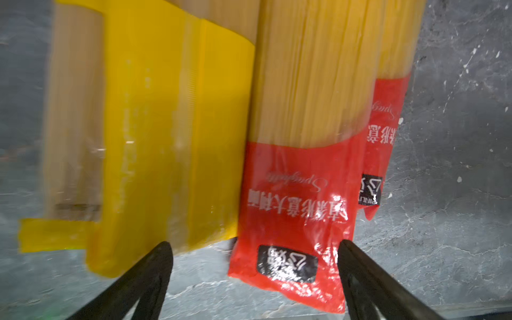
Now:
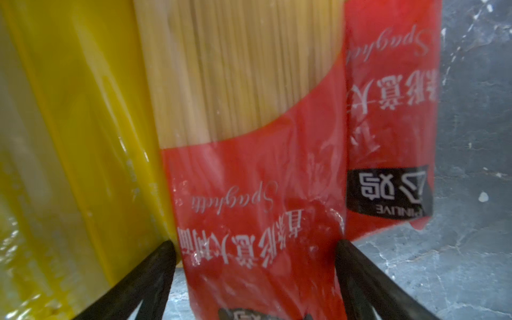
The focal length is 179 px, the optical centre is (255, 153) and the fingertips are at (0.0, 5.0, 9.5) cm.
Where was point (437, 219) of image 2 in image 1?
[436, 192]
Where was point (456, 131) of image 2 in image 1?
[448, 139]
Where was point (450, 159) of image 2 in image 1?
[444, 156]
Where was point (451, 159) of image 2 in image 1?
[444, 156]
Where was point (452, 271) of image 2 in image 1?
[441, 225]
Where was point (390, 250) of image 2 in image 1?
[411, 211]
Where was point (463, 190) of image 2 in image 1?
[449, 175]
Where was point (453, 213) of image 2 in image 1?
[444, 188]
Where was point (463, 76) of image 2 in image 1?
[453, 108]
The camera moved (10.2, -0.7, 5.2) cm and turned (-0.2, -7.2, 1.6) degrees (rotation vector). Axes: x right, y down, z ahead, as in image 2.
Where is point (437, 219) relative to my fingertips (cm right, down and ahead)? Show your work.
Same point in image 1: (436, 192)
Lens distortion: small
Corrected for the turn = (436, 192) rotated by (0.2, 7.2, -1.6) degrees = (490, 191)
Parallax in x = 490 - 437 = 53 px
Pixels from centre = 490 - 255 = 235 px
Depth = (focal length × move right - pixels from centre × move ahead) / parallax = (179 × 10.2 - 235 × 5.2) / 53 = (1825.8 - 1222) / 53 = 603.8 / 53 = 11.4 cm
Right of the camera ≈ 11.6 cm
Down from the camera ≈ 4.0 cm
Offset = (right, down, depth) - fingertips = (11.6, 4.0, 11.4) - (0.0, 5.0, 9.5) = (11.6, -1.0, 1.9) cm
Between the fingers? no
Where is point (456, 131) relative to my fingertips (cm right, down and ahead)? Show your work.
Same point in image 1: (448, 139)
Lens distortion: small
Corrected for the turn = (448, 139) rotated by (0.2, 7.2, -1.6) degrees = (504, 129)
Parallax in x = 504 - 456 = 48 px
Pixels from centre = 504 - 255 = 249 px
Depth = (focal length × move right - pixels from centre × move ahead) / parallax = (179 × 10.2 - 249 × 5.2) / 48 = (1825.8 - 1294.8) / 48 = 531 / 48 = 11.1 cm
Right of the camera = (x - centre x) × depth / focal length = (456 - 255) × 11.1 / 179 = 12.5 cm
Down from the camera = (y - centre y) × depth / focal length = (131 - 153) × 11.1 / 179 = -1.4 cm
Offset = (right, down, depth) - fingertips = (12.5, -1.4, 11.1) - (0.0, 5.0, 9.5) = (12.5, -6.4, 1.6) cm
Between the fingers? no
